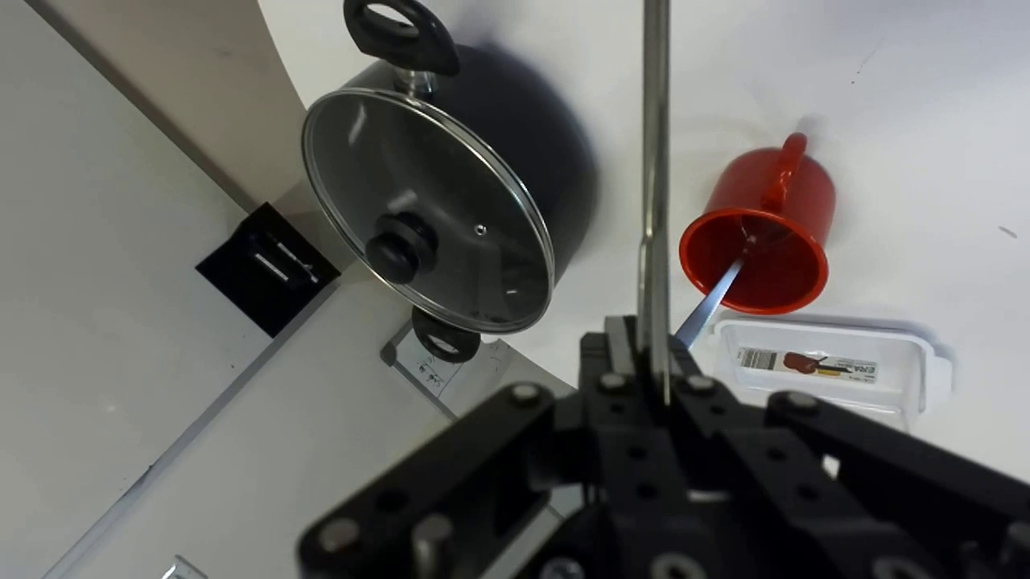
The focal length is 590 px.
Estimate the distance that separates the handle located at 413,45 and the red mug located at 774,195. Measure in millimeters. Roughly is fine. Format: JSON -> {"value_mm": 237}
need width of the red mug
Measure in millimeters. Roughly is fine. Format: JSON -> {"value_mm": 88}
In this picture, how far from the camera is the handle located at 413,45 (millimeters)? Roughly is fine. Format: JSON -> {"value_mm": 360}
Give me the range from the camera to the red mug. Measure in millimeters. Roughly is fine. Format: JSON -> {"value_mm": 356}
